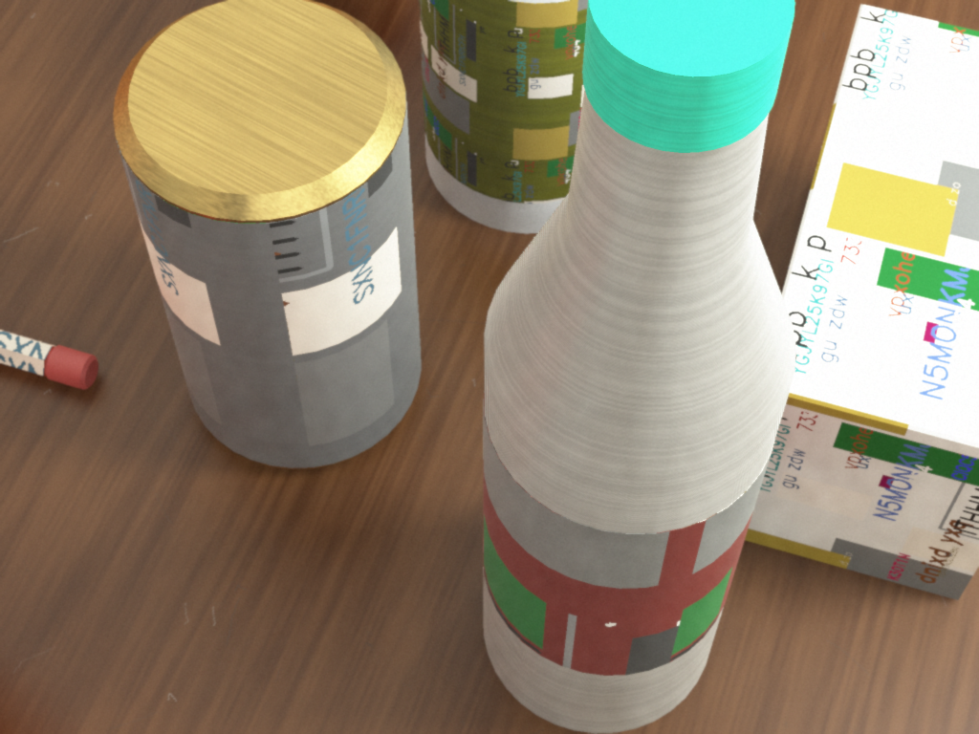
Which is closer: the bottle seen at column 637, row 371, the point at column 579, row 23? The bottle seen at column 637, row 371.
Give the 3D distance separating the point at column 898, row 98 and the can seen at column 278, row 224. 17.1 centimeters.
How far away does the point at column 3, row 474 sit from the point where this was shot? 46.4 centimeters.
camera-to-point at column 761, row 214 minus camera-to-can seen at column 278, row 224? 14.6 centimeters.
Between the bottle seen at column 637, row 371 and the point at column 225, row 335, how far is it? 14.5 centimeters.
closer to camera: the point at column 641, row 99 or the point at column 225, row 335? The point at column 641, row 99.
